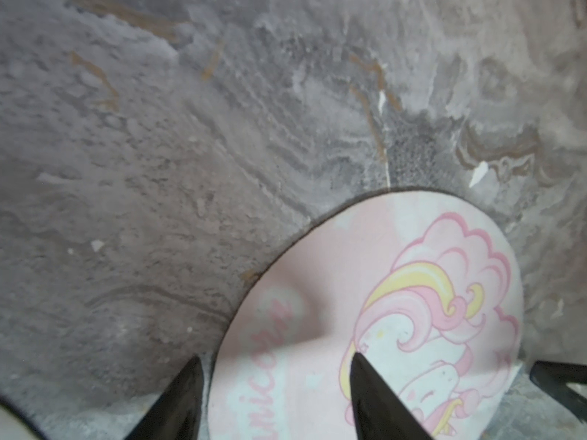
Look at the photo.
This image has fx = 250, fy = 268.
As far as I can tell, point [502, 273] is 14 cm from the camera.
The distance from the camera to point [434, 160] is 11 cm.
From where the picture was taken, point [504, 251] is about 14 cm away.
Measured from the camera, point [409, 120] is 10 cm away.
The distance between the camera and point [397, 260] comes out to 11 cm.
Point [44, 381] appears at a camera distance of 7 cm.
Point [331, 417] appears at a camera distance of 12 cm.
